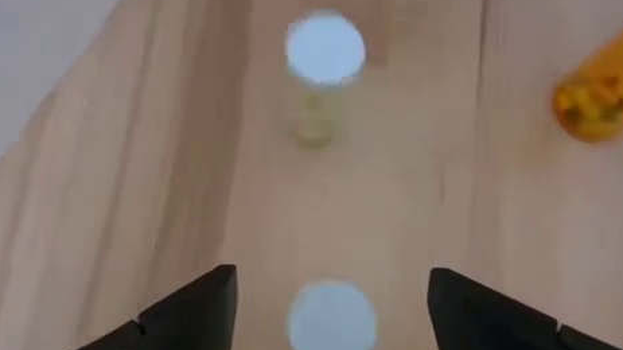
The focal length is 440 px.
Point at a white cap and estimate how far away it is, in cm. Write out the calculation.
Location: (323, 37)
Edges: (287, 48), (363, 48)
Apparent size = 363 − 287 = 76 px
Real size ≈ 2.5 cm
Depth = focal length × real size ÷ apparent size = 440 × 2.5 ÷ 76 = 14.5 cm
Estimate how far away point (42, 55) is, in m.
0.19
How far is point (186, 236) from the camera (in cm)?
18.0
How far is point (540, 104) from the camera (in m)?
0.20
